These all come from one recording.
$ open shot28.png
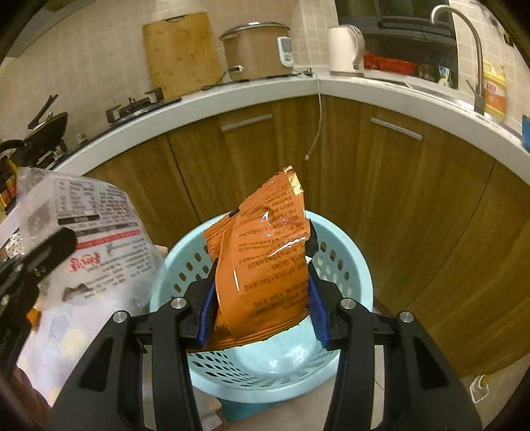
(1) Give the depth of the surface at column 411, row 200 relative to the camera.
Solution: approx. 41.7cm
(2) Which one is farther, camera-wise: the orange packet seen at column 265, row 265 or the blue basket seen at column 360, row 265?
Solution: the blue basket
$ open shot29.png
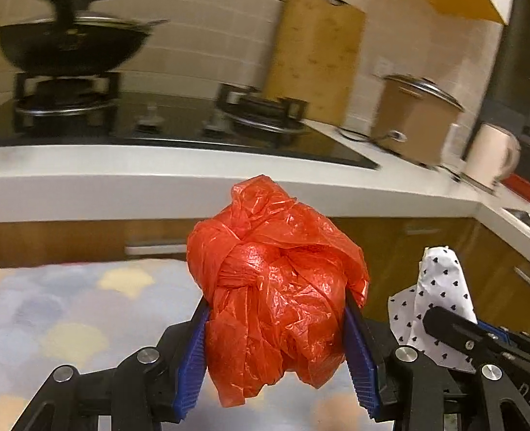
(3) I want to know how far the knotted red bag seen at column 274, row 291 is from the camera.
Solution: approx. 9.8cm
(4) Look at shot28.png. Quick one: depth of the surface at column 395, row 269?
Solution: approx. 55.9cm
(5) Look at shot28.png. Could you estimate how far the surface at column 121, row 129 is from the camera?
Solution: approx. 32.8cm
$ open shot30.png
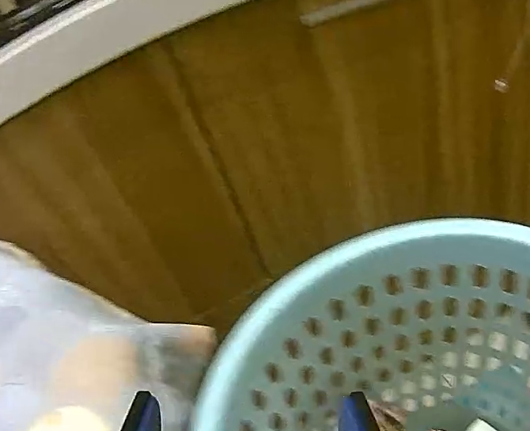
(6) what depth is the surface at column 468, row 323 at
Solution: approx. 33.0cm
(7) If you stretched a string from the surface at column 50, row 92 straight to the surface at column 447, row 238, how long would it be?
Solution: approx. 34.2cm
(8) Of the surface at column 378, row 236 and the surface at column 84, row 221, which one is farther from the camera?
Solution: the surface at column 84, row 221
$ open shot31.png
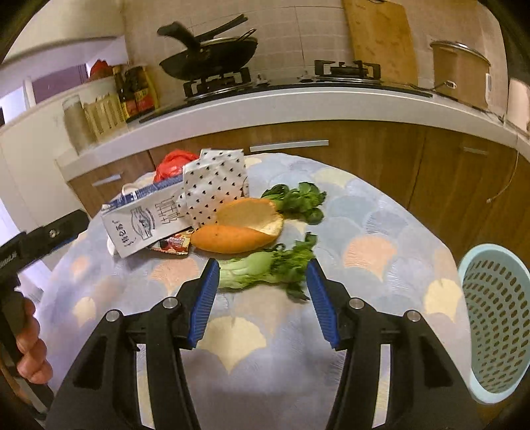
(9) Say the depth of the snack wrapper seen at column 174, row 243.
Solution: approx. 20.0cm
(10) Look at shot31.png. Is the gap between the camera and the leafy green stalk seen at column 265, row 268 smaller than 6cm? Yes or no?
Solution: no
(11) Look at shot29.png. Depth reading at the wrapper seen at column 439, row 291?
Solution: approx. 15.8cm
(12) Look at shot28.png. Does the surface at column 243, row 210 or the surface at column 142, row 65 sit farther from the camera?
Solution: the surface at column 142, row 65
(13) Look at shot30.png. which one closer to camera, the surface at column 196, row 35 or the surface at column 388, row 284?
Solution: the surface at column 388, row 284
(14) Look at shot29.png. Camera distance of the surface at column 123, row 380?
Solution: approx. 6.2cm
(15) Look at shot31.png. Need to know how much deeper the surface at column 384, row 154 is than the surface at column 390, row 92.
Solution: approx. 6.4cm
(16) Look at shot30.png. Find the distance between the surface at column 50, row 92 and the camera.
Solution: approx. 39.3cm
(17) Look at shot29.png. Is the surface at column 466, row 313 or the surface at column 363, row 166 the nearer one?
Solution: the surface at column 466, row 313
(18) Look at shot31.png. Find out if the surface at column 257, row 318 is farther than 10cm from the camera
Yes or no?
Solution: yes
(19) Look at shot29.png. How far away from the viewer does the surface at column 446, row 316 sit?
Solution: approx. 14.5cm
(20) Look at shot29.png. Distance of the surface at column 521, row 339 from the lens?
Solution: approx. 12.8cm
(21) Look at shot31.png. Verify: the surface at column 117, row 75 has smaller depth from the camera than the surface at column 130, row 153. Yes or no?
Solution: no
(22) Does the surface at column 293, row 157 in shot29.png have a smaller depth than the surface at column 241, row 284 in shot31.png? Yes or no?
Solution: no
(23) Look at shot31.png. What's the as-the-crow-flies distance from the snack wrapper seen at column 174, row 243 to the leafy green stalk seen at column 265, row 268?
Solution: approx. 10.5cm
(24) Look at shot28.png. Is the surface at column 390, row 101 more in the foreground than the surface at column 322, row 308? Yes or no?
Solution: no
